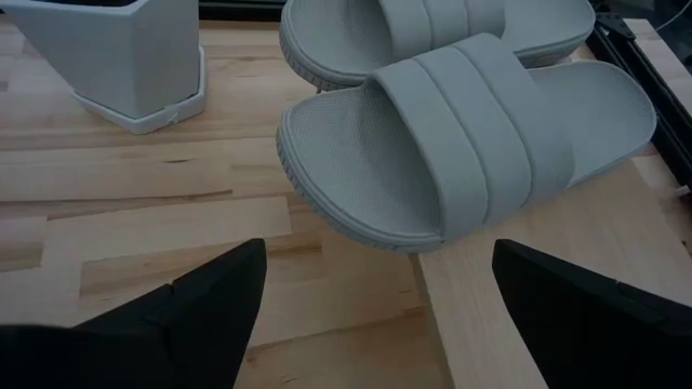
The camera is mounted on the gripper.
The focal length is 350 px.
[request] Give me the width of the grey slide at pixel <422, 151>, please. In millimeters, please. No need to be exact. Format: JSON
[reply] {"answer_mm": 97}
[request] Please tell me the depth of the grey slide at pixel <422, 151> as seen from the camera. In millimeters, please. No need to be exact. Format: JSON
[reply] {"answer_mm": 168}
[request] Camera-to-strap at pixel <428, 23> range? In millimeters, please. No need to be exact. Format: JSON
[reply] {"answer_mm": 206}
